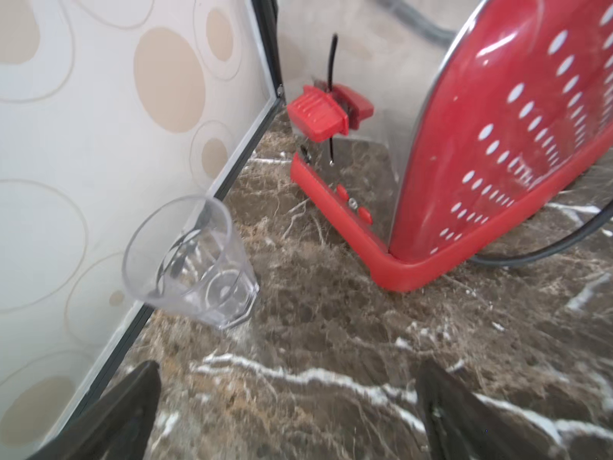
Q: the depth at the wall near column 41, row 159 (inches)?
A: 7.9 in
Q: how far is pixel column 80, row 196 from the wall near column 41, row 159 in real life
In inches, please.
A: 1.6 in
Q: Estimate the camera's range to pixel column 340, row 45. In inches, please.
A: 5.4 in
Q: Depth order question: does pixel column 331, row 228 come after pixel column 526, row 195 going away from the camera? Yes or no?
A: yes
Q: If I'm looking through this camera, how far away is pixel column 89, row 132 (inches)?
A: 9.0 in
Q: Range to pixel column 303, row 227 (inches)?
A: 10.9 in
